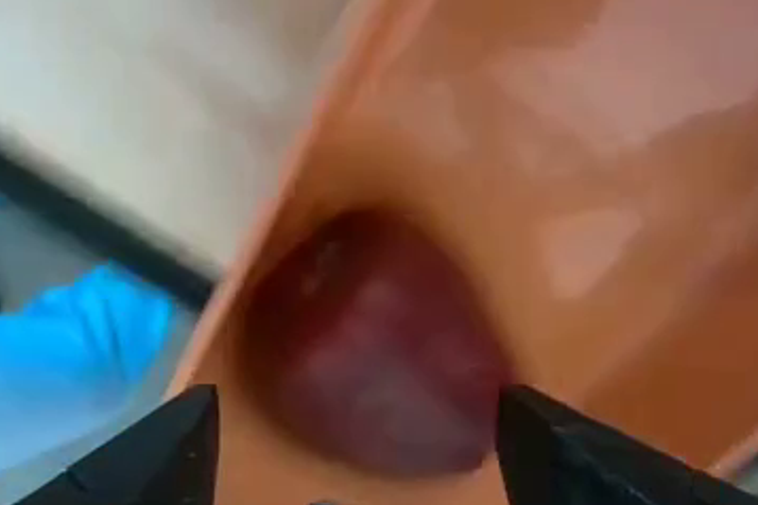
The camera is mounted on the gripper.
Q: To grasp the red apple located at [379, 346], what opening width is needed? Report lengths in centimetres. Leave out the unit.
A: 7.6
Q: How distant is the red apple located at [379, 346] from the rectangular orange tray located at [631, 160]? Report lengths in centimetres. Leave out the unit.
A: 8.7
